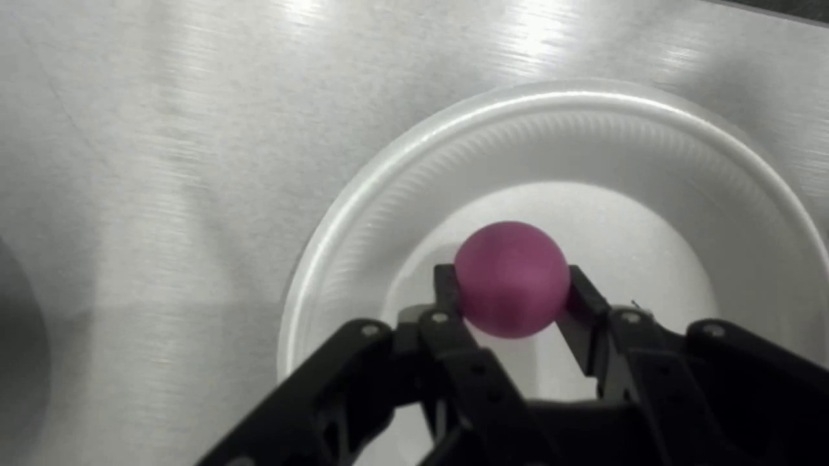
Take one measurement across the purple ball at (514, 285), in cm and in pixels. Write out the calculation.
Real span: about 3.8 cm
Opposite edges: (503, 222), (524, 337)
Apparent span = sqrt((524 - 503)^2 + (337 - 222)^2) = 117 px
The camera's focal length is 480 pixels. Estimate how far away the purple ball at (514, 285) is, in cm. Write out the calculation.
Depth = focal length * real span / apparent span = 480 * 3.8 / 117 = 15.6 cm
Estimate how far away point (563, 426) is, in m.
0.090
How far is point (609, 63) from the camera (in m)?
0.197
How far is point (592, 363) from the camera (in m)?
0.136
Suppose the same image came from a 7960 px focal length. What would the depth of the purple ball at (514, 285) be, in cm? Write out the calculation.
Depth = focal length * real span / apparent span = 7960 * 3.8 / 117 = 258.5 cm
